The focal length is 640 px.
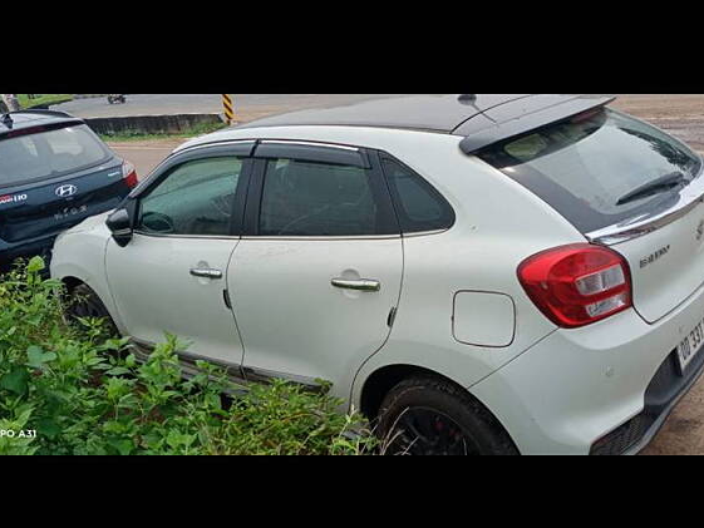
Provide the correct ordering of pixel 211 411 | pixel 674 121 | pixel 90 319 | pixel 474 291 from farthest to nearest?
pixel 674 121
pixel 90 319
pixel 211 411
pixel 474 291

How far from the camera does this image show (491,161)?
2.53 metres

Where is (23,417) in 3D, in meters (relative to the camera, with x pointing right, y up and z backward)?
(-1.24, -0.58, -2.43)

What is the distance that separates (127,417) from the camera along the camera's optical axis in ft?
9.26

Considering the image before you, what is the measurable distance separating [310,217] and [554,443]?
148 centimetres

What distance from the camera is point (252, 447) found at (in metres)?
2.42

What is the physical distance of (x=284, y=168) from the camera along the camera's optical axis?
3.19 metres

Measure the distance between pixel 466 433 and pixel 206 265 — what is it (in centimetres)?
166

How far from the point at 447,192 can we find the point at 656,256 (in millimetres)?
834

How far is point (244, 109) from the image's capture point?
20134 millimetres

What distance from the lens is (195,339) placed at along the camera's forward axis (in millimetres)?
3626

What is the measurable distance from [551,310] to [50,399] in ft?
6.97

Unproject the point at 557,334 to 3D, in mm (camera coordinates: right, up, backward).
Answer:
(724, -247, -2220)

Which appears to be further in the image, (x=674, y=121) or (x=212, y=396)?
(x=674, y=121)

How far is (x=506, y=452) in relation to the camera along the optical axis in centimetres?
240

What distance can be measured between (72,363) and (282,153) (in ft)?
4.51

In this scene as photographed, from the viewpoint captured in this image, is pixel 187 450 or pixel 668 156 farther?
pixel 668 156

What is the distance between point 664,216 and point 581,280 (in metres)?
0.52

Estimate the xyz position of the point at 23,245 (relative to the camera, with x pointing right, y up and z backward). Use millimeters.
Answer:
(-2668, 152, -5256)

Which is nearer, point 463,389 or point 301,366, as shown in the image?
point 463,389

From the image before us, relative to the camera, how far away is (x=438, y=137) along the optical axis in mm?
2665

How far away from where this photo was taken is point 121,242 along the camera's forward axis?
3.99 m

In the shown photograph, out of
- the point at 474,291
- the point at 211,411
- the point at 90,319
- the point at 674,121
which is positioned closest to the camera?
the point at 474,291
